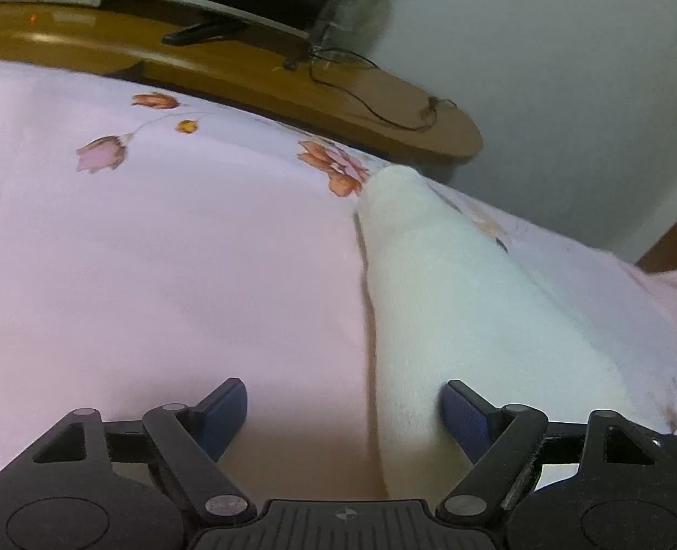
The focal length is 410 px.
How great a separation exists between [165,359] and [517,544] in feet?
0.407

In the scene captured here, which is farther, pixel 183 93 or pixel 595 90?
pixel 595 90

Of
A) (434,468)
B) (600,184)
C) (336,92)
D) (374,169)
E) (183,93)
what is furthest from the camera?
(600,184)

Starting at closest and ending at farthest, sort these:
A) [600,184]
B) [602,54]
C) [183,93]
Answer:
1. [183,93]
2. [602,54]
3. [600,184]

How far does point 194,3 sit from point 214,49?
0.339 feet

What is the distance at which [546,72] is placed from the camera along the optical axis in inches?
37.38

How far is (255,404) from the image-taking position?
140 millimetres

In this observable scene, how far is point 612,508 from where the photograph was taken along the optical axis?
0.049 metres

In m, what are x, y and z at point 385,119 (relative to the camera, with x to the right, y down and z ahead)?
(0.079, -0.265, 0.660)

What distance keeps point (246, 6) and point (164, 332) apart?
0.643 metres

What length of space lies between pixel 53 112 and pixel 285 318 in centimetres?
19.1

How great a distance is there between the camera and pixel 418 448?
0.134 meters

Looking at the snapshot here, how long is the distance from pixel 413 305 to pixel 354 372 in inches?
1.52

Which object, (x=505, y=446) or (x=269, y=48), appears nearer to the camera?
(x=505, y=446)

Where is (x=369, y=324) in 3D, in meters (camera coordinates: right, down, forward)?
(0.015, 0.023, 0.193)

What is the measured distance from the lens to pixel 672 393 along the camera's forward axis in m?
0.345

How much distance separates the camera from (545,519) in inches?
2.01

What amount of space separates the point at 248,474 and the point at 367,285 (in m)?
0.114

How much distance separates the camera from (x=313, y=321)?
179mm

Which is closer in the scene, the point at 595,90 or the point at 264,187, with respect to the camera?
the point at 264,187

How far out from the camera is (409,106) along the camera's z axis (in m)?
0.796

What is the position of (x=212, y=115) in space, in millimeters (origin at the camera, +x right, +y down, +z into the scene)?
(-88, -111, 261)

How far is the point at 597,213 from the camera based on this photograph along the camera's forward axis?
1.384 metres
